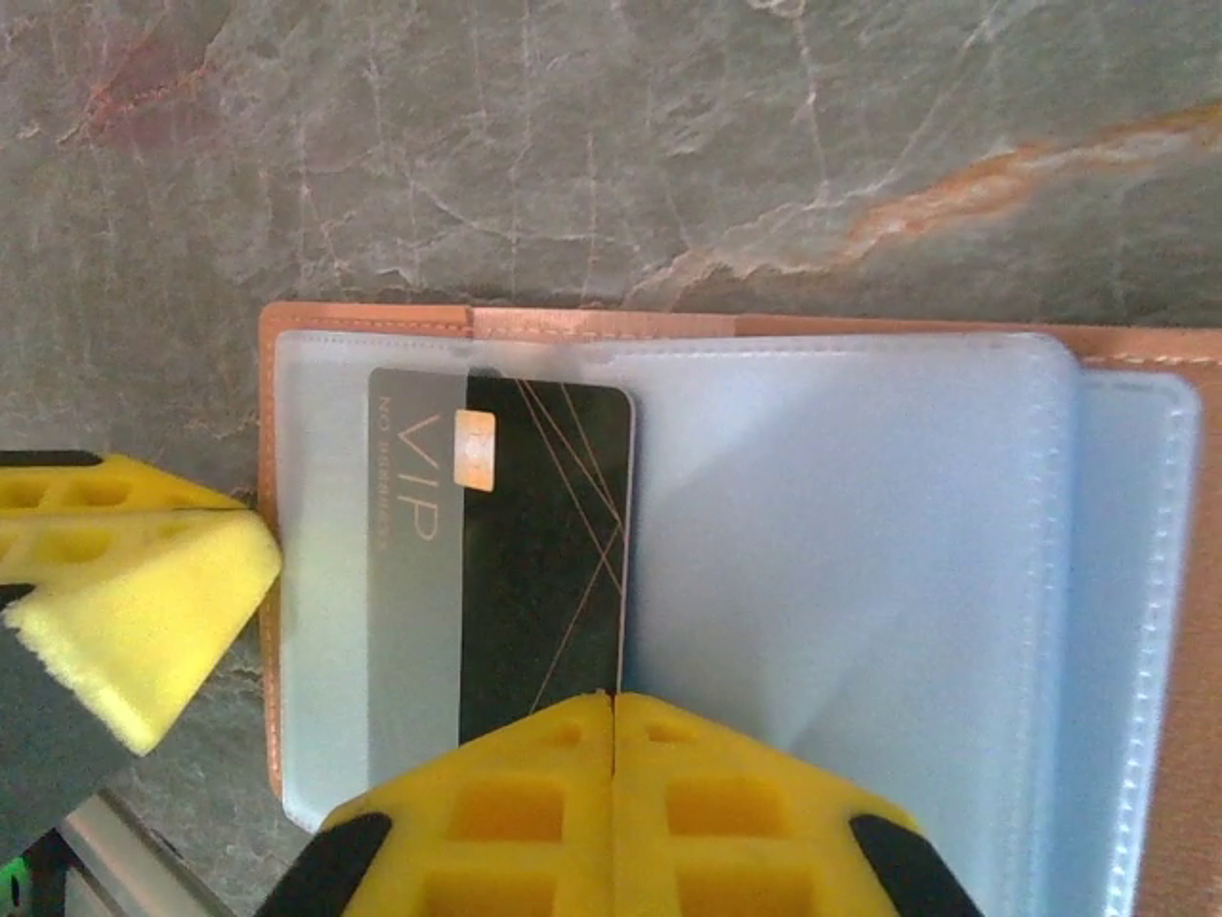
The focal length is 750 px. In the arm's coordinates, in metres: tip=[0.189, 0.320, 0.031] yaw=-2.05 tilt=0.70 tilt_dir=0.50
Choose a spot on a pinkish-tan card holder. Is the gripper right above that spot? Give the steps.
Pinkish-tan card holder: at (1146, 346)
Going straight down, the gripper lands at: (681, 693)
Offset right in the picture ≈ 0.053 m
Offset up in the picture ≈ 0.046 m
Picture right, in the arm's axes = (cos(yaw), sin(yaw)) = (cos(-2.05), sin(-2.05)) = (-0.461, -0.887)
Picture up, in the arm's axes = (-sin(yaw), cos(yaw)) = (0.887, -0.461)
Move = offset right × picture right + offset up × picture up = 0.053 × (-0.461, -0.887) + 0.046 × (0.887, -0.461) = (0.016, -0.068) m
New position = tip + move = (0.189, 0.320) + (0.016, -0.068) = (0.205, 0.252) m
Length of the move = √(0.016² + (-0.068)²) = 0.070 m
Lined up (within 0.02 m)? 0.070 ≥ 0.02, so no
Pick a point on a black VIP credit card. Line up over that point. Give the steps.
Black VIP credit card: at (548, 535)
Going straight down, the gripper lands at: (681, 693)
Offset right in the picture ≈ -0.013 m
Offset up in the picture ≈ 0.023 m
Picture right, in the arm's axes = (cos(yaw), sin(yaw)) = (cos(-2.05), sin(-2.05)) = (-0.461, -0.887)
Picture up, in the arm's axes = (-sin(yaw), cos(yaw)) = (0.887, -0.461)
Move = offset right × picture right + offset up × picture up = -0.013 × (-0.461, -0.887) + 0.023 × (0.887, -0.461) = (0.026, 0.001) m
New position = tip + move = (0.189, 0.320) + (0.026, 0.001) = (0.215, 0.321) m
Length of the move = √(0.026² + 0.001²) = 0.026 m
Lined up before moving (within 0.02 m)? 0.026 ≥ 0.02, so no
